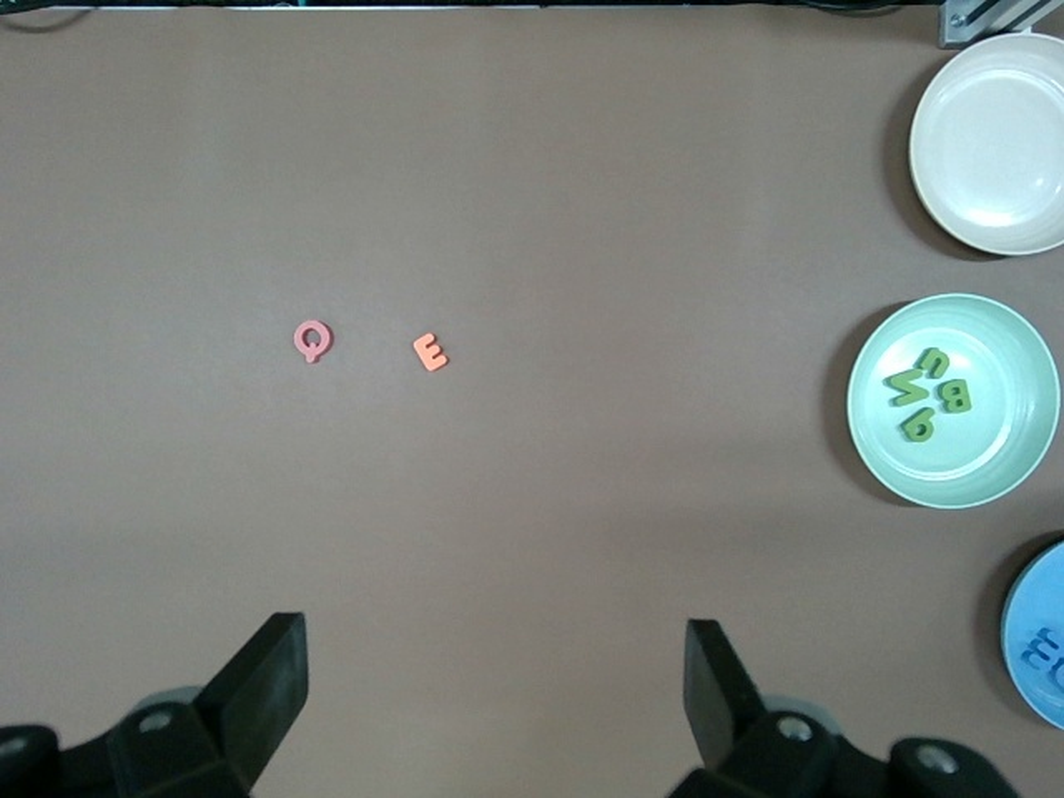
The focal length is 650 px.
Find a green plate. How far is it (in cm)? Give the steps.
Position in the image: (955, 386)
Endpoints: (954, 295), (954, 507)
Span in pixels = 507 - 295 = 212 px
Physical span ≈ 19.8 cm
Depth = focal length * physical span / span in pixels = 650 * 19.8 / 212 = 60.7 cm
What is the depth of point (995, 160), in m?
0.60
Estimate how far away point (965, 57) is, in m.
0.58
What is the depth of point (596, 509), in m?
0.61
